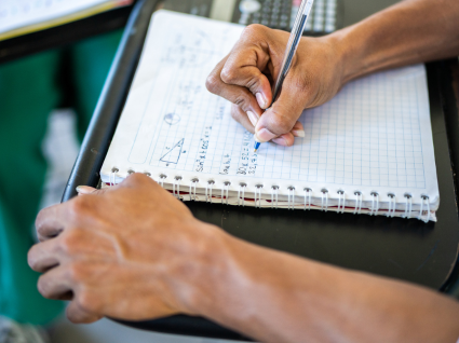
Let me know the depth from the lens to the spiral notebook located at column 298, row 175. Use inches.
About 18.8 in from the camera.
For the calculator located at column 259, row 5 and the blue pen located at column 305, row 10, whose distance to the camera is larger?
The calculator, it's more distant.
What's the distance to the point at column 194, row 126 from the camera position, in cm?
Roughly 50.9 cm.
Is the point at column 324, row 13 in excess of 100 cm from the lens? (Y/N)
N
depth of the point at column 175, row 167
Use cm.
Close to 48.2 cm.
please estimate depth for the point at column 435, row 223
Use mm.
It's about 470 mm away.
